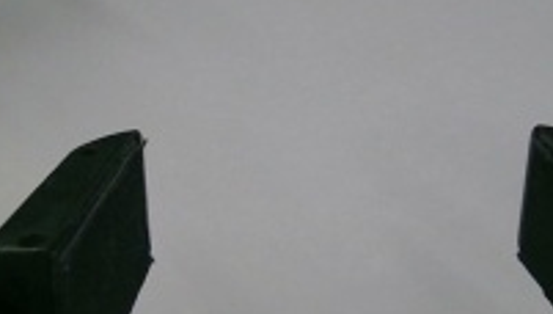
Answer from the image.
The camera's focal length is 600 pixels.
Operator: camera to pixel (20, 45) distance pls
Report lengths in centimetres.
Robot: ~32.1 cm
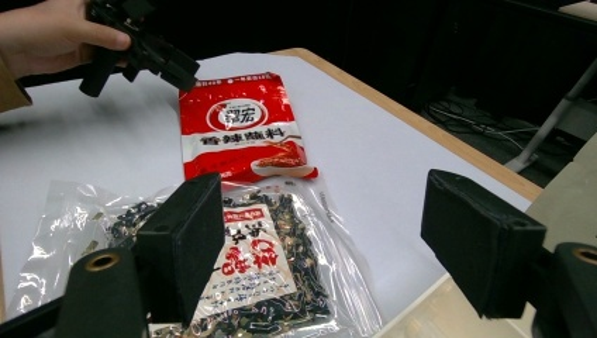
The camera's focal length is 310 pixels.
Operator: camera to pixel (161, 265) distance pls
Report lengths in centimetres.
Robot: ~6.4 cm
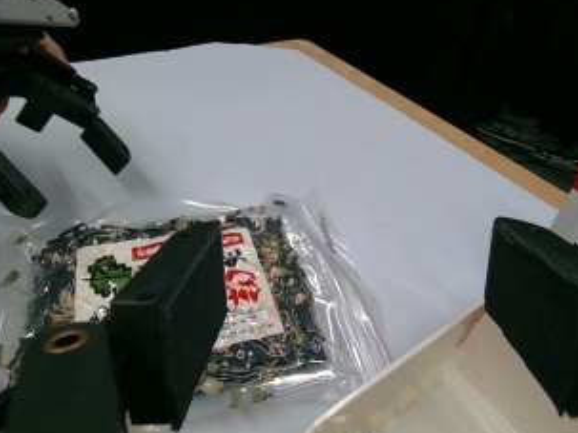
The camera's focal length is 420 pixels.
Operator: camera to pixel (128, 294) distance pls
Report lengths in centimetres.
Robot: ~6.9 cm
